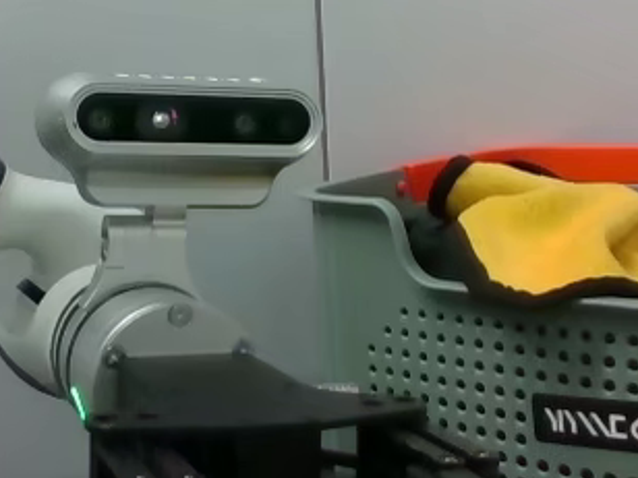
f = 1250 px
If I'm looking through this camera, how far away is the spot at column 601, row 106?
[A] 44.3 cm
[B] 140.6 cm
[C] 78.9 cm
[C]
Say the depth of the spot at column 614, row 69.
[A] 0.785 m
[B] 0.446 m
[A]
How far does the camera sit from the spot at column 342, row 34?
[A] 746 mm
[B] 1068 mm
[A]
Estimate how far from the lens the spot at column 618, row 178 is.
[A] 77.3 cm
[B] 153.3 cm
[A]
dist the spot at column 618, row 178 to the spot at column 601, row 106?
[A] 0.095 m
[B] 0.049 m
[B]
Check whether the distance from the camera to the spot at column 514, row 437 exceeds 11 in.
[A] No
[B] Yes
[B]
